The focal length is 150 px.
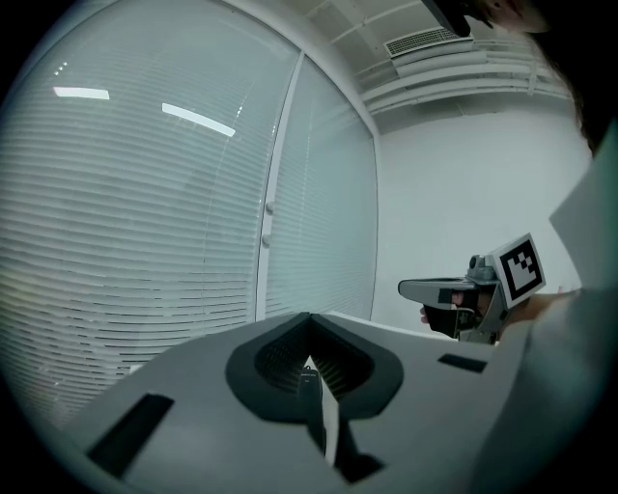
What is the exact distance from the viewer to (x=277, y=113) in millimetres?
453

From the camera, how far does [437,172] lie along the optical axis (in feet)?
3.365

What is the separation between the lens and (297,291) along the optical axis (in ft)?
1.844

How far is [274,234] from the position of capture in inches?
18.95

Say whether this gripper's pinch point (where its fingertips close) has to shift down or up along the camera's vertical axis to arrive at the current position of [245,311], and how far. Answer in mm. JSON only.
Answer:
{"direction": "down", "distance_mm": 150}

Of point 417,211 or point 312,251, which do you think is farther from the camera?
point 417,211

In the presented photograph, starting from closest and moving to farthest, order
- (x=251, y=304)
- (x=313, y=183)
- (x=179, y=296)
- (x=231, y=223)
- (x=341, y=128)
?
(x=179, y=296)
(x=231, y=223)
(x=251, y=304)
(x=313, y=183)
(x=341, y=128)

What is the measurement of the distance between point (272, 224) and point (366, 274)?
833 mm

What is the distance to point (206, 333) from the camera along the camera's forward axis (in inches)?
12.35

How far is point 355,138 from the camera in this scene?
3.149 feet

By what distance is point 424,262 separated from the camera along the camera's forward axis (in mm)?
1019

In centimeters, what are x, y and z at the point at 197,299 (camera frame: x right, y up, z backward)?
(-28.5, -13.8, -30.4)

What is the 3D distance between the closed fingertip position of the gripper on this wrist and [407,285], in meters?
0.154

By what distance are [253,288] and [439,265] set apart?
1355 mm

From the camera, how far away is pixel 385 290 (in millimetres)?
1127

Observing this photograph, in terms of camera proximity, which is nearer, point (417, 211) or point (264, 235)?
point (264, 235)

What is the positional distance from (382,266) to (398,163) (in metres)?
1.047

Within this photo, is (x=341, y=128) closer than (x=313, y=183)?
No

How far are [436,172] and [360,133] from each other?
81.0 cm

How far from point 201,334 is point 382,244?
51.38 inches

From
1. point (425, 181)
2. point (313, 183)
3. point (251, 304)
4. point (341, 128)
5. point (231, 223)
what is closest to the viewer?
point (231, 223)

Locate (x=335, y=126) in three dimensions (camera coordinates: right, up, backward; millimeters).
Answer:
(162, 749, -760)

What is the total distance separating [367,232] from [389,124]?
4.827 feet

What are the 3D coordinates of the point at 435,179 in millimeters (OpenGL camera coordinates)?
(1161, 611, -1037)

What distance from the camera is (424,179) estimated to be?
3.559ft

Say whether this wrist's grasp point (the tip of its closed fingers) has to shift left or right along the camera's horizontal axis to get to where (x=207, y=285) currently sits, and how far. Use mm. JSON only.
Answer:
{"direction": "left", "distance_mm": 274}

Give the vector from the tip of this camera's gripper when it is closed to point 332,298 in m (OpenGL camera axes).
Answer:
(0.112, -0.226, -0.624)
